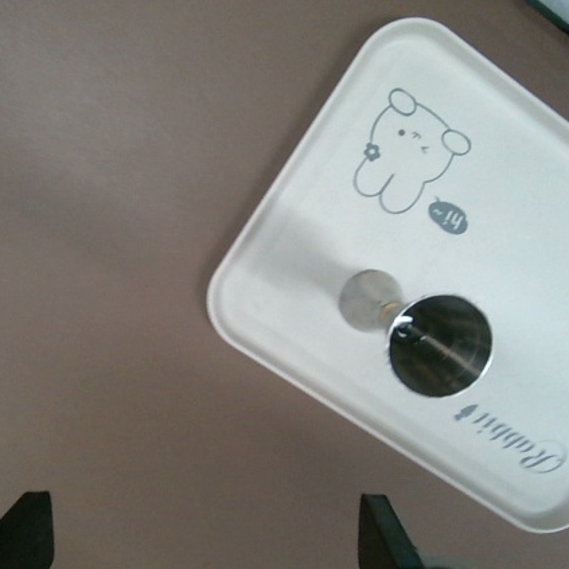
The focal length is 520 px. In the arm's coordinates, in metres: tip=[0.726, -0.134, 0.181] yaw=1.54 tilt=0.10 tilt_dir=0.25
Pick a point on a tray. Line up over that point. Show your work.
Tray: at (432, 175)
Where the gripper would land: (214, 370)
Gap right in the picture: about 0.138 m
Gap up in the picture: about 0.122 m
Picture right, in the arm's axes = (cos(yaw), sin(yaw)) = (cos(1.54), sin(1.54)) = (0.031, 1.000)
Picture up, in the arm's axes = (-sin(yaw), cos(yaw)) = (-1.000, 0.031)
Move = gap right * picture right + gap up * picture up = 0.138 * (0.031, 1.000) + 0.122 * (-1.000, 0.031) = (-0.118, 0.142) m
Goal = tip + move = (0.726, -0.134) + (-0.118, 0.142) = (0.608, 0.008) m
Distance to move = sqrt((-0.118)^2 + 0.142^2) = 0.185 m
Lined up to begin with (within 0.02 m)? 0.185 >= 0.02, so no
